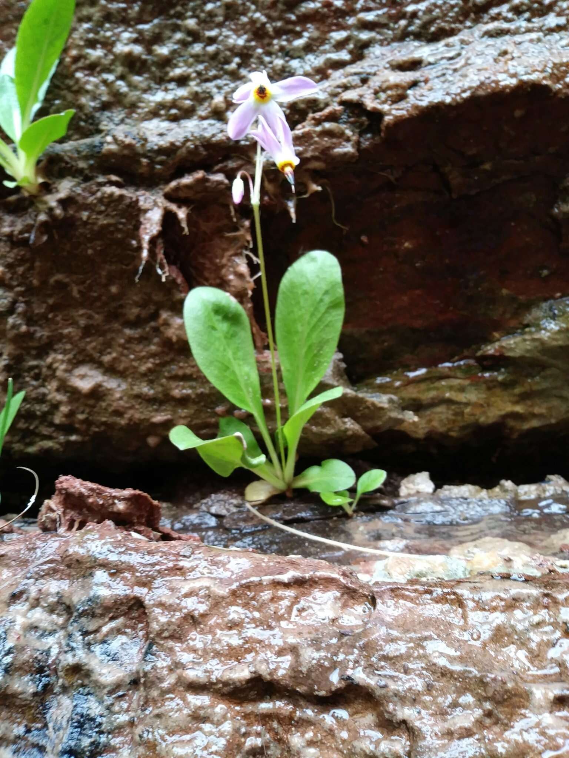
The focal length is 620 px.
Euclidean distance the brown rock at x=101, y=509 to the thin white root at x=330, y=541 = 7.3 centimeters
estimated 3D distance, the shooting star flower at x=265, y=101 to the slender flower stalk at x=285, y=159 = 2.1 centimeters
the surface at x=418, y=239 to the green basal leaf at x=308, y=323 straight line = 5.9 centimeters
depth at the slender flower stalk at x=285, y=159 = 17.7 centimeters
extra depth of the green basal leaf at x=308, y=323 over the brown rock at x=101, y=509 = 4.1 centimeters
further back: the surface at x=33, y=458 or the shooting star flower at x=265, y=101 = the surface at x=33, y=458
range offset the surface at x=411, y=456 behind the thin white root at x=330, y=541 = 5.3 centimeters
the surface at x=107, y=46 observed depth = 22.7 centimeters
